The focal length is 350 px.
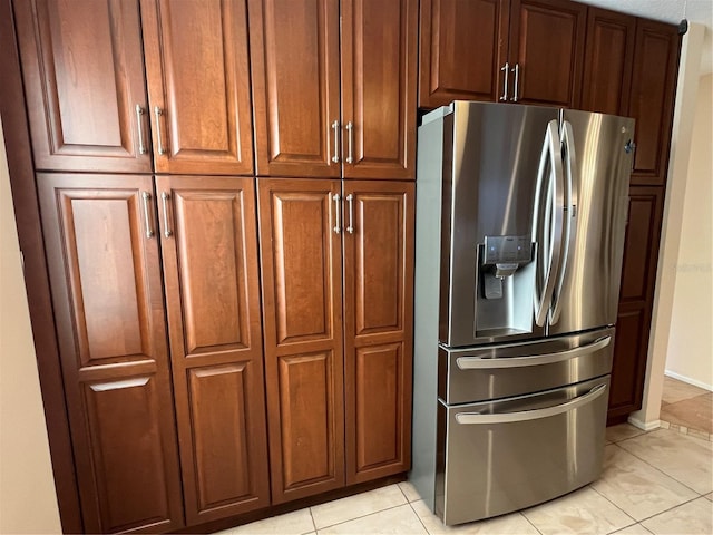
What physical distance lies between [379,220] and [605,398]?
55.2 inches

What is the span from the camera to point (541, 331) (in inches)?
57.6

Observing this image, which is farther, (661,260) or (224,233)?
(661,260)

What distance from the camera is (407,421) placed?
1.68m

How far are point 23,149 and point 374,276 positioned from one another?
1273 mm

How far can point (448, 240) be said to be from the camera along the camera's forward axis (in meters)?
1.35

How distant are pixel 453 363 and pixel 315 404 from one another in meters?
0.63

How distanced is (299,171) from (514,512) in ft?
5.93

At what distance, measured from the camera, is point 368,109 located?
4.67 feet

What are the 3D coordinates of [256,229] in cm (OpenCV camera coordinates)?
(-39, -15, 135)

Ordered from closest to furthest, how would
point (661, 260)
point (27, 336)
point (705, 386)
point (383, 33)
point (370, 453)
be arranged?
point (27, 336) < point (383, 33) < point (370, 453) < point (661, 260) < point (705, 386)

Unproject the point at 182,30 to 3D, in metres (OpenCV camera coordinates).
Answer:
(-0.60, -0.81, 1.18)

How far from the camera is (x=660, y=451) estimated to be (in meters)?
2.03

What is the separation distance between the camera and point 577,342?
5.08 ft

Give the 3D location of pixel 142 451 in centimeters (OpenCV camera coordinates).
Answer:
(-82, 71, 133)

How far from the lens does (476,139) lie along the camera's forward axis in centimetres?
128

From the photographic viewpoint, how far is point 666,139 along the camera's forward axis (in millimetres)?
1976

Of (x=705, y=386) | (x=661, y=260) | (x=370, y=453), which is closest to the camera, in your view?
(x=370, y=453)

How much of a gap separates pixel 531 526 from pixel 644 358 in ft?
4.38

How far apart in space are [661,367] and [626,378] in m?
0.24

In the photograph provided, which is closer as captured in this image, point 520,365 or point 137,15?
point 137,15

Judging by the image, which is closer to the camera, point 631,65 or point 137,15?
point 137,15

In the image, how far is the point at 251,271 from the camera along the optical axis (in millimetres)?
1364
